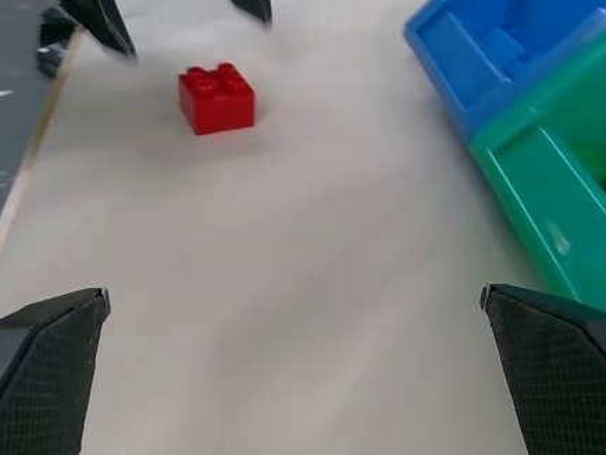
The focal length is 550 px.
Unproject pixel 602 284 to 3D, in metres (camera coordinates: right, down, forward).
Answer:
(0.088, 0.017, 0.165)

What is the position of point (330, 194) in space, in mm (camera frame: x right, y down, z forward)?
(12, -15, 253)

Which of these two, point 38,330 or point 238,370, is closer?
point 38,330

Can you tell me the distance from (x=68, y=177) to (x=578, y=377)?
0.236 m

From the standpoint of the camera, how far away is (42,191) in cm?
24.4

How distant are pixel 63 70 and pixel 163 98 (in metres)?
0.069

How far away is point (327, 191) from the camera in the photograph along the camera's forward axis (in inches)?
10.01

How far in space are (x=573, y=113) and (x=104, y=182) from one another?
0.655 feet

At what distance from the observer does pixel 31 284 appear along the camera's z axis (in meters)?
0.202

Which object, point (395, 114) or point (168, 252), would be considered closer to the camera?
point (168, 252)

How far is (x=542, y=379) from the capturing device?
3.25 inches

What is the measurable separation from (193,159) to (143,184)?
0.096ft

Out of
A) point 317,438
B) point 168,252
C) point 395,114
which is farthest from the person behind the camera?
point 395,114

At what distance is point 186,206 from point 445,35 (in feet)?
0.535

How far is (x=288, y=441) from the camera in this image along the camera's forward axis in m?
0.158

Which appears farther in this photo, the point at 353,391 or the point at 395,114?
the point at 395,114

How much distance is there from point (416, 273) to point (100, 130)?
180 mm

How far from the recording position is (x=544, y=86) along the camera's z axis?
0.215 m

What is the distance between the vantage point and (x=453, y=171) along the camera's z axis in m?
0.271

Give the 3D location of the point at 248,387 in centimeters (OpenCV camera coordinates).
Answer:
(-1.8, 5.1, 17.1)

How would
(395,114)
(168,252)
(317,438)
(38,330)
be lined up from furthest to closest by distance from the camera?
(395,114)
(168,252)
(317,438)
(38,330)

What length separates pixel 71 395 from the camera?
8.0cm

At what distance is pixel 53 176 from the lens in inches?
9.99
